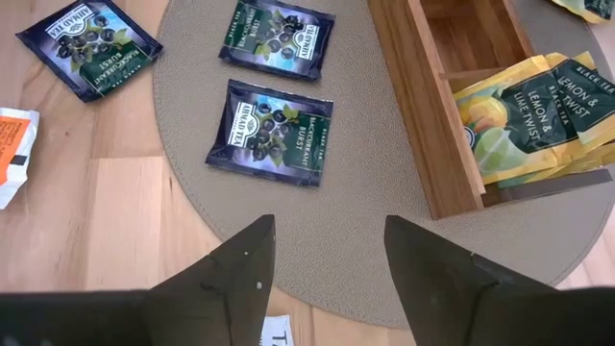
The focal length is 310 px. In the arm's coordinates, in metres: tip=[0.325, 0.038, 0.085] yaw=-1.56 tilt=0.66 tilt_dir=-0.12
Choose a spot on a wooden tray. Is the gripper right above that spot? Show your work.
Wooden tray: at (452, 39)
Spot straight below the gripper: (307, 246)
Gap right in the picture ~ 0.117 m
Gap up in the picture ~ 0.163 m
Picture right, in the arm's axes = (cos(yaw), sin(yaw)) = (cos(-1.56), sin(-1.56)) = (0.011, -1.000)
Picture up, in the arm's axes = (-sin(yaw), cos(yaw)) = (1.000, 0.011)
Move = gap right * picture right + gap up * picture up = 0.117 * (0.011, -1.000) + 0.163 * (1.000, 0.011) = (0.164, -0.115) m
New position = tip + move = (0.325, 0.038) + (0.164, -0.115) = (0.489, -0.077) m
Distance to move = sqrt(0.164**2 + (-0.115)**2) = 0.200 m
Lined up (within 0.02 m)? 0.200 >= 0.02, so no
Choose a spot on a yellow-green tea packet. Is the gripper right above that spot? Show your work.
Yellow-green tea packet: at (522, 138)
Spot straight below the gripper: (307, 246)
Gap right in the picture ~ 0.119 m
Gap up in the picture ~ 0.057 m
Picture right, in the arm's axes = (cos(yaw), sin(yaw)) = (cos(-1.56), sin(-1.56)) = (0.011, -1.000)
Picture up, in the arm's axes = (-sin(yaw), cos(yaw)) = (1.000, 0.011)
Move = gap right * picture right + gap up * picture up = 0.119 * (0.011, -1.000) + 0.057 * (1.000, 0.011) = (0.058, -0.118) m
New position = tip + move = (0.325, 0.038) + (0.058, -0.118) = (0.383, -0.080) m
Distance to move = sqrt(0.058**2 + (-0.118)**2) = 0.131 m
Lined up (within 0.02 m)? 0.131 >= 0.02, so no
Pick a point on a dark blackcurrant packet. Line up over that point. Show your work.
Dark blackcurrant packet: at (88, 41)
Spot straight below the gripper: (307, 246)
Gap right in the picture ~ -0.155 m
Gap up in the picture ~ 0.137 m
Picture right, in the arm's axes = (cos(yaw), sin(yaw)) = (cos(-1.56), sin(-1.56)) = (0.011, -1.000)
Picture up, in the arm's axes = (-sin(yaw), cos(yaw)) = (1.000, 0.011)
Move = gap right * picture right + gap up * picture up = -0.155 * (0.011, -1.000) + 0.137 * (1.000, 0.011) = (0.135, 0.157) m
New position = tip + move = (0.325, 0.038) + (0.135, 0.157) = (0.460, 0.195) m
Distance to move = sqrt(0.135**2 + 0.157**2) = 0.207 m
Lined up before the move (within 0.02 m)? 0.207 >= 0.02, so no
